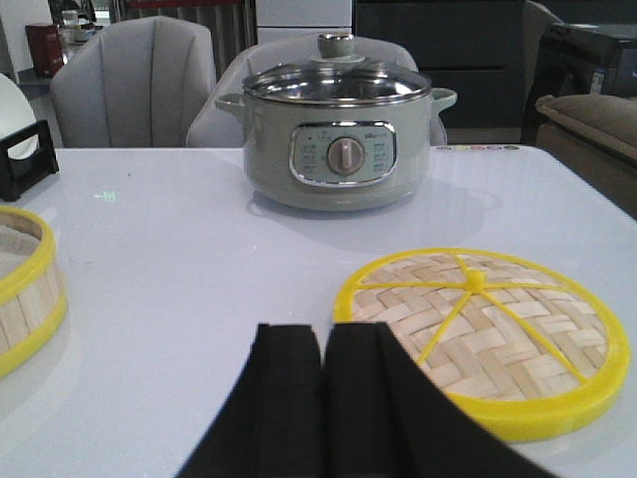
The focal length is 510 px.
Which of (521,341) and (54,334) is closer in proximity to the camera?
(521,341)

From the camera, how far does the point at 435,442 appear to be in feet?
0.25

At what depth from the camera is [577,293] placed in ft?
1.41

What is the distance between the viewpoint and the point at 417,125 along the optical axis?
0.59m

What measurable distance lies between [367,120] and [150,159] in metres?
0.42

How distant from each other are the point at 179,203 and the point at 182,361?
312 millimetres

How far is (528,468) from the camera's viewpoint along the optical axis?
7.2cm

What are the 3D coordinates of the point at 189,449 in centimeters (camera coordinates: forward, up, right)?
(32.0, -12.9, -7.9)

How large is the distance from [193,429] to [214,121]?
2.292ft

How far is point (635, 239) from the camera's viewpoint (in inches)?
22.29

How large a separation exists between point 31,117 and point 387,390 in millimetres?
783

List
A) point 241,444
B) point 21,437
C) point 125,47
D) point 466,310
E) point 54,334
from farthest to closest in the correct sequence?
point 125,47, point 54,334, point 466,310, point 21,437, point 241,444

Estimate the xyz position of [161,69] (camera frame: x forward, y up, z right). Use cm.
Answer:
(142.7, 47.5, -44.1)

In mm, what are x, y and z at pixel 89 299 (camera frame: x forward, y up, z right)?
(467, -54, -207)

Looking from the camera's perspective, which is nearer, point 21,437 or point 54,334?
point 21,437

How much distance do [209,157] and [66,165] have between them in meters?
0.22

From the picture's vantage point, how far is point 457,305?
1.270 feet

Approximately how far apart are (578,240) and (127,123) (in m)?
1.29

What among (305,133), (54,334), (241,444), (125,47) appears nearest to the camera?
(241,444)

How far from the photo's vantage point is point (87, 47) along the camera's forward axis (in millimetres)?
1409

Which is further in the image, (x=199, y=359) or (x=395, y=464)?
(x=199, y=359)

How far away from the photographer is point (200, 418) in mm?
342

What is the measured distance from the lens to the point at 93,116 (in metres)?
1.46
